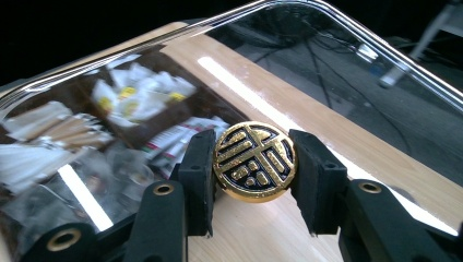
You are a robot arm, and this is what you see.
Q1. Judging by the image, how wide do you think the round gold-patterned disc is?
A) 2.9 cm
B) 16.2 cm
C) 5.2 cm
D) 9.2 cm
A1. A

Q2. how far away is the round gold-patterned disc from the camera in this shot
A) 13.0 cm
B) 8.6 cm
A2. B

